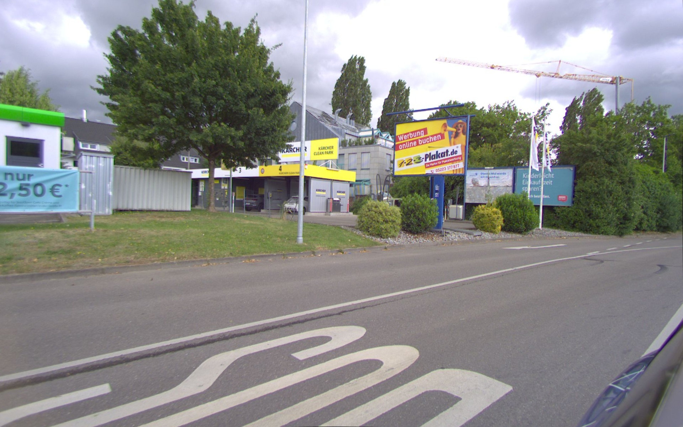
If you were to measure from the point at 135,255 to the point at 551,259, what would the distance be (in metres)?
11.7

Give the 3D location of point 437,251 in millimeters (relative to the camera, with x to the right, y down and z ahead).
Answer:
(3384, 1346, 11901)

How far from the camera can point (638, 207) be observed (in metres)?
23.1

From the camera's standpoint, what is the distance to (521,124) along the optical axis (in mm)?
28620

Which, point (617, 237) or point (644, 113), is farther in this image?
point (644, 113)

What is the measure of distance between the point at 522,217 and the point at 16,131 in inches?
969

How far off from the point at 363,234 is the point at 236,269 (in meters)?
6.39

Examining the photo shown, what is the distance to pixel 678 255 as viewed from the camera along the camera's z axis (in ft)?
43.5

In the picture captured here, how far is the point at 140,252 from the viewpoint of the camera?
7701 mm

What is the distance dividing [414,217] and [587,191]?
652 inches

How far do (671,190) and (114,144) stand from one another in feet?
131

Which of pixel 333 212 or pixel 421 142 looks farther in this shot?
pixel 333 212

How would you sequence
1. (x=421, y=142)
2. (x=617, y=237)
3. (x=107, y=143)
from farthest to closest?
(x=617, y=237) > (x=107, y=143) > (x=421, y=142)

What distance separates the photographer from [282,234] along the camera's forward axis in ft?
37.2

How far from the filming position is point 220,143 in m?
13.8

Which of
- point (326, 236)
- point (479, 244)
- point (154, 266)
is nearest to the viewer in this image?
point (154, 266)

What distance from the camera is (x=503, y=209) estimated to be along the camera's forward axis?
18.4 meters

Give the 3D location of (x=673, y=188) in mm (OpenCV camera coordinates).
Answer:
(27204, -1631, 28572)

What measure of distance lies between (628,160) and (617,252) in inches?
550

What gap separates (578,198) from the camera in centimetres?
2405

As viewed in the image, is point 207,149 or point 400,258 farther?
point 207,149

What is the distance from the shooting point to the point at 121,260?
719 cm

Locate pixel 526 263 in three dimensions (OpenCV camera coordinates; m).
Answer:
(5.53, 1.50, 10.29)
